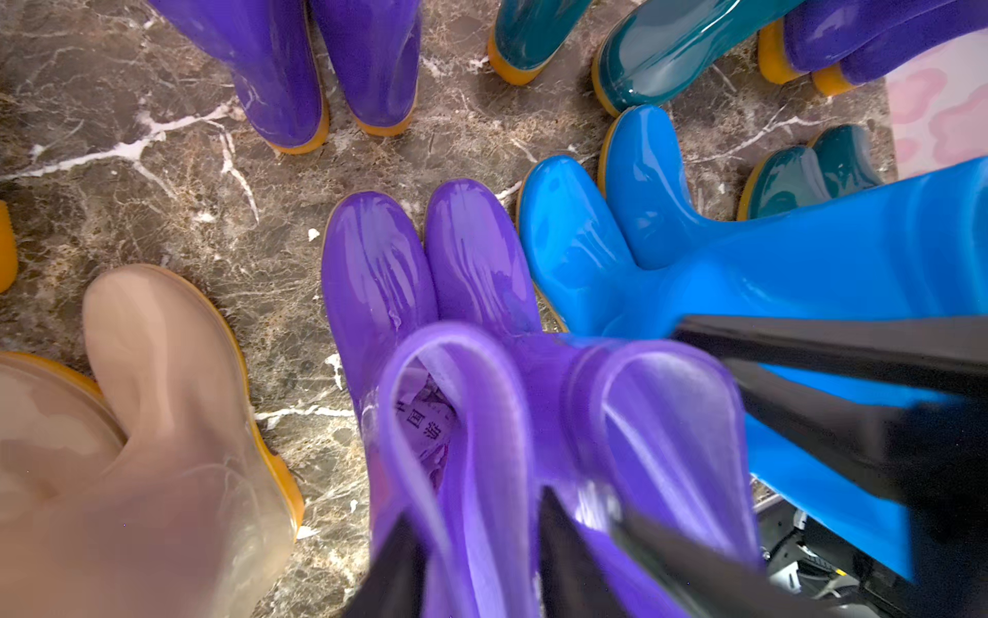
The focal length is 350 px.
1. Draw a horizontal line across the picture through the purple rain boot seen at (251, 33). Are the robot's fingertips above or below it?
below
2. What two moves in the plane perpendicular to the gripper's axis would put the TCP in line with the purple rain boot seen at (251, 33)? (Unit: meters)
0.102 m to the left, 0.121 m up
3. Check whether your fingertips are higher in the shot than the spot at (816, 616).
yes
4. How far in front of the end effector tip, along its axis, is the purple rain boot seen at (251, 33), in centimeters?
12.4 cm
